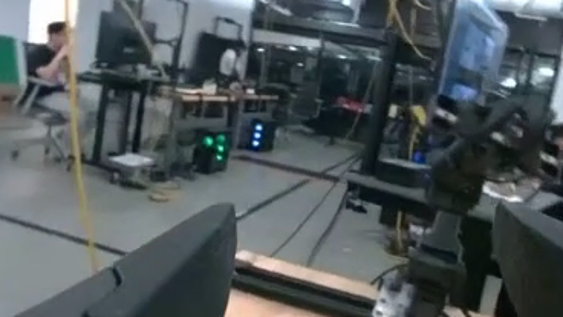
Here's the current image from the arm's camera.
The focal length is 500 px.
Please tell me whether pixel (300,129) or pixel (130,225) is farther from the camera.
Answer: Pixel (300,129).
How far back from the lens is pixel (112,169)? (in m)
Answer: 4.25 metres.
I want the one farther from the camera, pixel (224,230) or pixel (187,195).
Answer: Pixel (187,195).
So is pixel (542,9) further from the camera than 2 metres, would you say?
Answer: Yes.
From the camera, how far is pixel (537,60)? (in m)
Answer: 4.18 metres.
